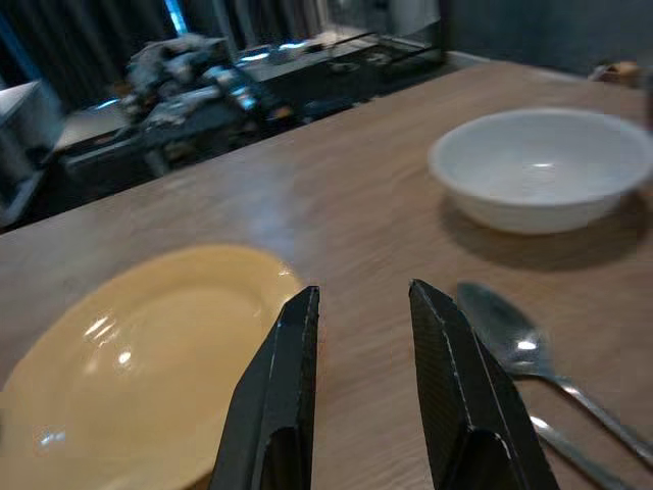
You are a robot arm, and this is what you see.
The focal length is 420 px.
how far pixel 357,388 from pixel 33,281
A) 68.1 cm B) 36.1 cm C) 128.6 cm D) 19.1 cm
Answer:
B) 36.1 cm
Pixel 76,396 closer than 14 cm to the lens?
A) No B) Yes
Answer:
A) No
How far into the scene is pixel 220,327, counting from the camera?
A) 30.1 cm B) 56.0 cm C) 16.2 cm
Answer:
A) 30.1 cm
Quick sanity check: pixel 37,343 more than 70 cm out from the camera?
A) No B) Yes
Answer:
A) No
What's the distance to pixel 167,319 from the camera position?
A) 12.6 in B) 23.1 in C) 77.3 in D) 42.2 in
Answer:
A) 12.6 in
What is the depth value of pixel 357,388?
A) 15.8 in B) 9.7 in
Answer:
B) 9.7 in
